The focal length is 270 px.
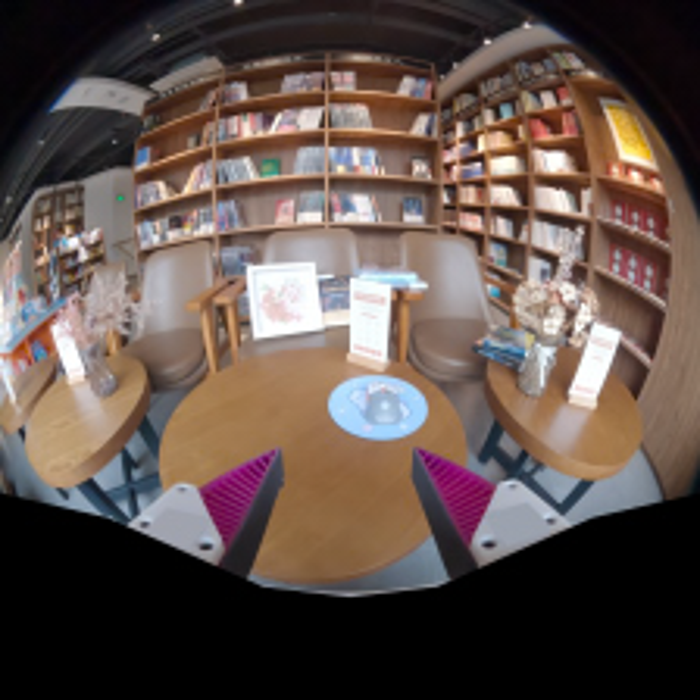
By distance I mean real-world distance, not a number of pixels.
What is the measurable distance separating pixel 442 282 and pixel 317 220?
110.3 cm

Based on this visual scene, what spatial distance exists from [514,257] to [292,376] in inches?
119.35

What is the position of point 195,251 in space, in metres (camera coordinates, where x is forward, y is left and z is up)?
(1.122, 0.757, 0.476)

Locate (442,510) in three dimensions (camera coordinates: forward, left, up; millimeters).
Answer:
(92, -37, -66)

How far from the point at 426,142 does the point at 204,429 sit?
2326mm

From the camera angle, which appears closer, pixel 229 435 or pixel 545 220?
pixel 229 435

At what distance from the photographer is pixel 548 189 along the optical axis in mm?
1521

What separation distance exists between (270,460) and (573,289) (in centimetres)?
58.5

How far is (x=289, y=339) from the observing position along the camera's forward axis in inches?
40.15

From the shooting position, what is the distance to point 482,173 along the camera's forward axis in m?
2.544

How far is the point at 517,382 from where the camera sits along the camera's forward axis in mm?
608

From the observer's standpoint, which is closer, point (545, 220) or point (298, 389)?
point (298, 389)

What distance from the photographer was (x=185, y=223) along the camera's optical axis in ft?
5.956

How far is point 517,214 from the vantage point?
7.564ft

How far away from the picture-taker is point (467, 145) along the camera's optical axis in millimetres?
2612

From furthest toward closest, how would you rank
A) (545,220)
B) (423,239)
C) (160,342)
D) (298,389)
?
(545,220) → (423,239) → (160,342) → (298,389)

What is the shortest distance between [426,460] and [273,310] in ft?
3.234

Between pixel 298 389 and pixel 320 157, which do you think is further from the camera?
pixel 320 157

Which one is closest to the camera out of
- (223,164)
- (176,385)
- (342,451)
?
(342,451)

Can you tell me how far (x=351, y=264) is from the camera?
3.924ft

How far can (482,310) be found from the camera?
4.221 feet

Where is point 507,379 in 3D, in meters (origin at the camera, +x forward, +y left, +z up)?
(0.626, -0.411, -0.080)

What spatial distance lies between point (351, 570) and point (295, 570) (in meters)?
0.071
